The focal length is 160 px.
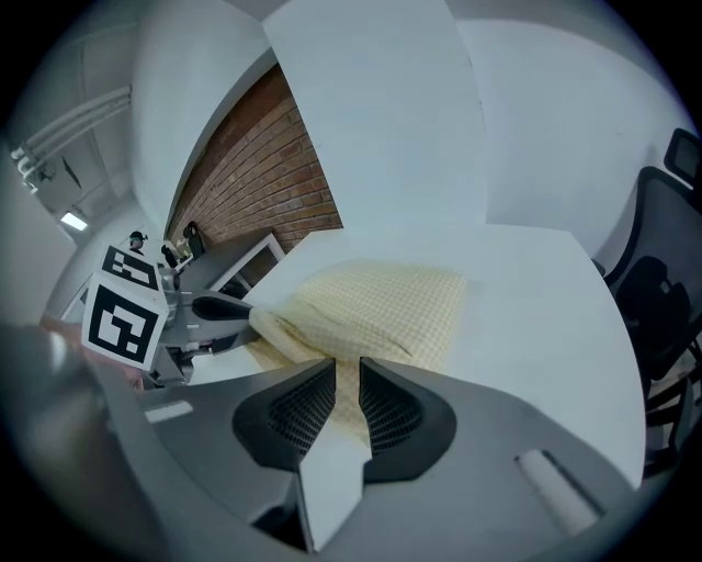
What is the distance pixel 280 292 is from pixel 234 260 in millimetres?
647

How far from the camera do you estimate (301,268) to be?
435 millimetres

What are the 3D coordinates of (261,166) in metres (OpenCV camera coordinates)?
(-0.449, -0.573, 0.701)

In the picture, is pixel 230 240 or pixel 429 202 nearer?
pixel 429 202

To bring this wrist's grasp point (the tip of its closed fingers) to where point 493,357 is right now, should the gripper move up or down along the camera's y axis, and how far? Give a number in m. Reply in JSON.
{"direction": "down", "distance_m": 0.035}

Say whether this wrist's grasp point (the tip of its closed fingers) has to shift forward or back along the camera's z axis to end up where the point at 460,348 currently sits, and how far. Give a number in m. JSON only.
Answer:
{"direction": "forward", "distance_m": 0.056}

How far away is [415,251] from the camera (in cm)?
34.3

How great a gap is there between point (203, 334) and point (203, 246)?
2299 mm

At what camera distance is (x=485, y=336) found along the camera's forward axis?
15.8 cm

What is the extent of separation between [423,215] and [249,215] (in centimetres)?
111.9

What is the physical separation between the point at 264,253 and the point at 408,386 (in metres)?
1.429

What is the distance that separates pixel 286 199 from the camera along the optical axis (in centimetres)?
79.9

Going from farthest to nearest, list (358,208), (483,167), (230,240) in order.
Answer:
1. (230,240)
2. (358,208)
3. (483,167)

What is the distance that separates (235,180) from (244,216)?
10.99 inches

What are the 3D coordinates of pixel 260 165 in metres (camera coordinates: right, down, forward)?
(-0.455, -0.581, 0.700)

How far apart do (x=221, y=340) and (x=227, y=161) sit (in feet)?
3.760

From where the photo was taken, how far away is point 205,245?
1743 mm

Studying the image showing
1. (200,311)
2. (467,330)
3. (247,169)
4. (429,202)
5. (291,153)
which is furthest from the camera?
(247,169)

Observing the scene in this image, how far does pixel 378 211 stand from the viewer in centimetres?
45.0

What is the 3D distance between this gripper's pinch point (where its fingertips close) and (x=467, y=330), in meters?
0.167

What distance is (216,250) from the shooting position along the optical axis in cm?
122.2

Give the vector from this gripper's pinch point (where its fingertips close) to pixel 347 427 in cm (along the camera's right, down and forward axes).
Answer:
(0.5, 9.9, 2.8)

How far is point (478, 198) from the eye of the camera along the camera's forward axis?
0.999 feet

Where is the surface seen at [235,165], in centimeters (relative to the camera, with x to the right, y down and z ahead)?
(-66.8, -66.2, 75.0)

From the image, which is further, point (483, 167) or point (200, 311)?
point (483, 167)

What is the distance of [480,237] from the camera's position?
0.307m
